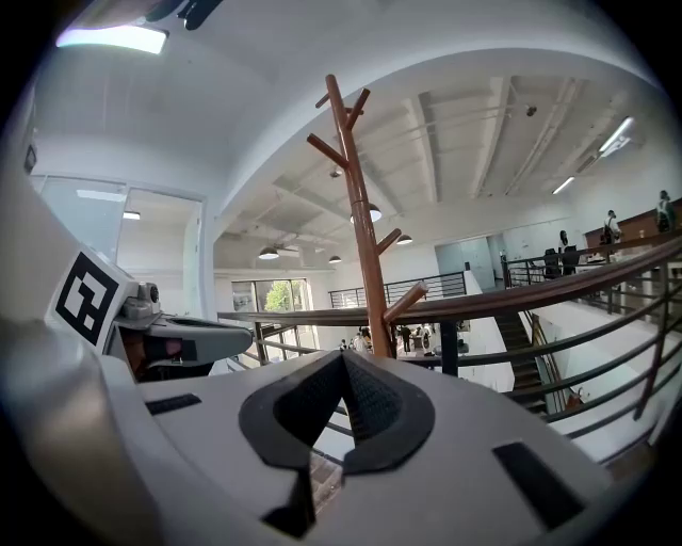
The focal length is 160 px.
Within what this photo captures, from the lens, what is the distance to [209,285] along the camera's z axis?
1.469 meters

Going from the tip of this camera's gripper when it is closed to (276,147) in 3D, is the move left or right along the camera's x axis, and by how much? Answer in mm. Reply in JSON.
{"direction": "left", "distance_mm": 505}

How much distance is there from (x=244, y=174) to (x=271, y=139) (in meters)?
0.452

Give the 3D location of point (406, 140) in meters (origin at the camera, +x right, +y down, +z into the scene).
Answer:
(1.209, -2.521, 2.505)

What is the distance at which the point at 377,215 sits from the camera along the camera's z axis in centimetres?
248.8

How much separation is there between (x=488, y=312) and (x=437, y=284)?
5724 mm

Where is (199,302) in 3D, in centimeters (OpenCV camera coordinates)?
(-154.7, 34.5, 136.8)

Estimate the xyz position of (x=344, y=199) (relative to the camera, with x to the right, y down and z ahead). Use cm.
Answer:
(1.7, -197.0, 429.8)

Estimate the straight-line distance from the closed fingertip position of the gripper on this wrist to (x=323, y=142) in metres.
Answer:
0.311

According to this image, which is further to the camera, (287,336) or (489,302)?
(287,336)

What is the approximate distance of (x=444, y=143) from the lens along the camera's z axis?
261.4 cm

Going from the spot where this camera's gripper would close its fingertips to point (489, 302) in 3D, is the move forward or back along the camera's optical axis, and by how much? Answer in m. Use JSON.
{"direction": "forward", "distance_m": 0.315}

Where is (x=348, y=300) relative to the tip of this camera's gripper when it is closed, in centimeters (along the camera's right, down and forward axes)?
(20.4, 116.5, 634.1)

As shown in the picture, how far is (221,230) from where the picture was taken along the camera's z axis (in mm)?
1928

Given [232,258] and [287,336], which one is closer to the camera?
[232,258]

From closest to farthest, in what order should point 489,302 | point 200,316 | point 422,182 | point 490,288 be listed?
point 489,302, point 200,316, point 422,182, point 490,288

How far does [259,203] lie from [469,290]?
6.157 metres

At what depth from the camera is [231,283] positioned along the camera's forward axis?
4455 millimetres

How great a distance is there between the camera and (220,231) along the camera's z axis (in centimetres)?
195.2

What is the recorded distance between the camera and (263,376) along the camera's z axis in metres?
0.068

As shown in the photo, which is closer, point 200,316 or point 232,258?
point 200,316

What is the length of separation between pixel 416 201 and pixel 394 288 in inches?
129.81

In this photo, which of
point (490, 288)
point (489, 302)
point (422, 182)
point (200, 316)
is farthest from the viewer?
point (490, 288)

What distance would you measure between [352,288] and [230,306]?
14.514 feet

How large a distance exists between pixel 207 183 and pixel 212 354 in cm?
239.7

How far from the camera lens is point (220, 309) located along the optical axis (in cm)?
404.0

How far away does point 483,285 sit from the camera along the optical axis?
15.282ft
